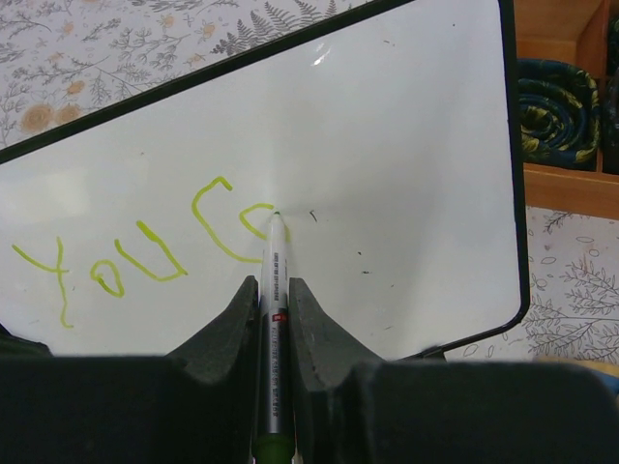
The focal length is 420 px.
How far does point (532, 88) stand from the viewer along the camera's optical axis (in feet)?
1.077

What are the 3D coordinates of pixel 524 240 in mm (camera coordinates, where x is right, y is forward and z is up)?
(119, 241, -5)

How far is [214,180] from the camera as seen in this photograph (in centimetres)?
19.9

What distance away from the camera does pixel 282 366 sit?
0.343 feet

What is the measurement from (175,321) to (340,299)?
97 millimetres

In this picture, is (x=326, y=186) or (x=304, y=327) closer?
(x=304, y=327)

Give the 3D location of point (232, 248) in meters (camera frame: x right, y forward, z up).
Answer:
(-0.041, 0.219, -0.009)

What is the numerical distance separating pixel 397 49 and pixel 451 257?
0.118 m

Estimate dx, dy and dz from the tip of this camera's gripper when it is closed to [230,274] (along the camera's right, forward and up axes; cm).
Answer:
(-3.1, 7.7, -0.3)

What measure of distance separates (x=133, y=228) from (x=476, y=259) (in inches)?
7.44

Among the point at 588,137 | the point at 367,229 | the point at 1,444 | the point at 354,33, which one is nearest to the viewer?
the point at 1,444

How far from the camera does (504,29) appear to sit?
0.183 m

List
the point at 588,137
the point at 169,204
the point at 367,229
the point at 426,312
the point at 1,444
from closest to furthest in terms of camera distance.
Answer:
1. the point at 1,444
2. the point at 169,204
3. the point at 367,229
4. the point at 426,312
5. the point at 588,137

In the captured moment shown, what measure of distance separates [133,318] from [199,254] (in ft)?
0.191

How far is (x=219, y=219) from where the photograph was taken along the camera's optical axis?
209 millimetres

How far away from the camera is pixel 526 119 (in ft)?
1.073

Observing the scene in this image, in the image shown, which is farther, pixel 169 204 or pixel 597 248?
pixel 597 248

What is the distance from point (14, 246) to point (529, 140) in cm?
31.1

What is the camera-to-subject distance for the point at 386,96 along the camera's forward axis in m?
0.191

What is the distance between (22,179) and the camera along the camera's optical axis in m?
0.185

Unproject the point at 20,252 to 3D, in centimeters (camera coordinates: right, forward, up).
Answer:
(-14.7, 20.2, -1.1)

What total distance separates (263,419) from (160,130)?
0.453ft

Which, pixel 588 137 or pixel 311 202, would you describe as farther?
pixel 588 137

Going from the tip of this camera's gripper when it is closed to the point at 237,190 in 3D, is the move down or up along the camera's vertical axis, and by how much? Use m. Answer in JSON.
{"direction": "up", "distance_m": 0.040}

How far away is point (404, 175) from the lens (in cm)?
21.2

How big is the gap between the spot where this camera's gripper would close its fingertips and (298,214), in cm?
7.2

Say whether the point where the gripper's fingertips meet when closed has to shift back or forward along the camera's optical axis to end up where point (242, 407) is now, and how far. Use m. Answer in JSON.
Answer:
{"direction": "back", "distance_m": 0.073}
